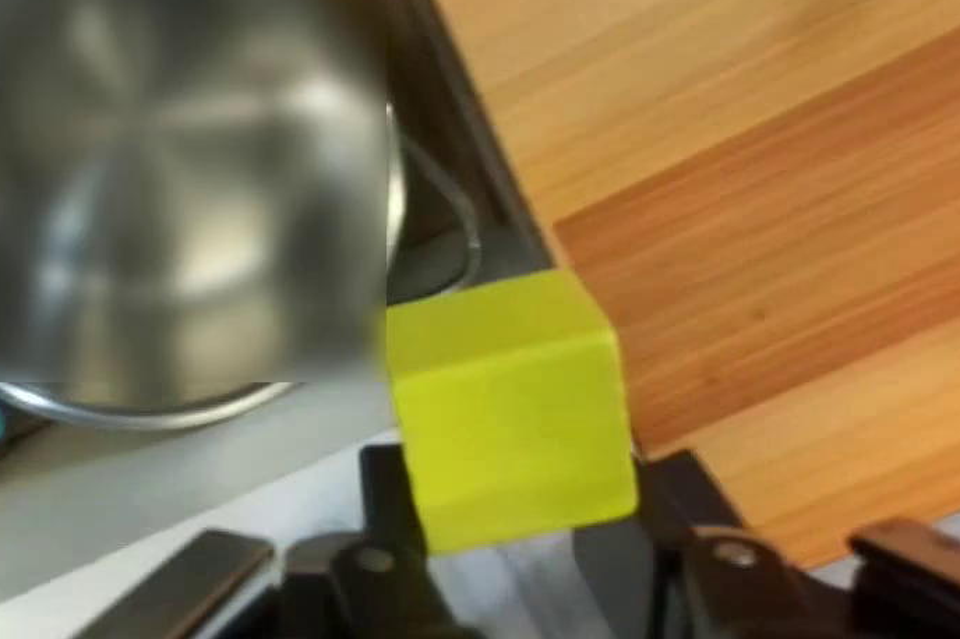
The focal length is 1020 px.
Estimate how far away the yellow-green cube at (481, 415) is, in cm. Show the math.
True span ~ 3.0 cm
Edges: (400, 432), (626, 386)
Apparent span = sqrt((626 - 400)**2 + (432 - 386)**2) = 231 px
Depth = focal length * true span / apparent span = 1020 * 3.0 / 231 = 13.2 cm
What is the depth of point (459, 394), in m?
0.13
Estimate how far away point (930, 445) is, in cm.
23.0
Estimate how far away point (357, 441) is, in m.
0.23
